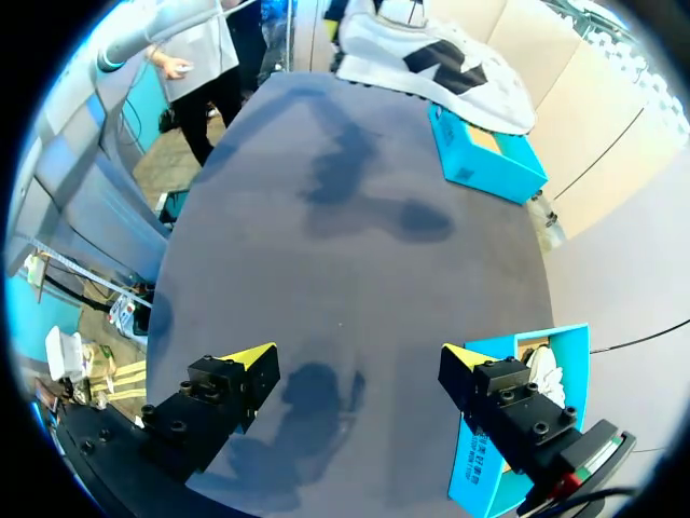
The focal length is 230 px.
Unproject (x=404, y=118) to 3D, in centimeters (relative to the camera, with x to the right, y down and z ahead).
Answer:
(14.8, -48.9, 63.0)

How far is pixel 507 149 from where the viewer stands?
62.3 centimetres

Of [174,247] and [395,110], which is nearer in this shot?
[174,247]

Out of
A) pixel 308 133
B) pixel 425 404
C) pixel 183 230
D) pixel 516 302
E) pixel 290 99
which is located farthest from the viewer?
pixel 290 99

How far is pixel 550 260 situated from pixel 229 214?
196.4 cm

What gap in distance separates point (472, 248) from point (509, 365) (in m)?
0.464

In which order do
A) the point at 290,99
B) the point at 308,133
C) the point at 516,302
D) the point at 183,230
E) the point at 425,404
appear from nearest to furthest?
1. the point at 425,404
2. the point at 183,230
3. the point at 516,302
4. the point at 308,133
5. the point at 290,99

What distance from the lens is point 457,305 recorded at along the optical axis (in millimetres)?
423

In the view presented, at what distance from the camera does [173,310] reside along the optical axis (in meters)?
0.326

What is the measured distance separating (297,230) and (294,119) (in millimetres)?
393

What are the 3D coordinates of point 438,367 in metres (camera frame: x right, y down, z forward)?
(0.145, 0.189, 0.374)

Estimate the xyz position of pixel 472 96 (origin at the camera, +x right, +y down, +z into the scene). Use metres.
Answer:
(0.130, -0.195, 0.184)

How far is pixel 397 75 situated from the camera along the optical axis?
18.7 centimetres

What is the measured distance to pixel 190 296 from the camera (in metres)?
0.344

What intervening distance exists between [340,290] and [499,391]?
0.350 meters

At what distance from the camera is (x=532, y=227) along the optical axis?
0.556 meters

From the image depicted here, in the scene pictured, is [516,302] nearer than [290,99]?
Yes

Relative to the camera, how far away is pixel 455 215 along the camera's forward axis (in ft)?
1.656

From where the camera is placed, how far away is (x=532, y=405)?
0.046 metres

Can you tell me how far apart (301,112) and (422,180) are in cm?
42.6

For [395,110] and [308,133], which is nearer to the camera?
[308,133]

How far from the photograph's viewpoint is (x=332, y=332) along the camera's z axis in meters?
0.370

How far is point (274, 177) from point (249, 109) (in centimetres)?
37.0
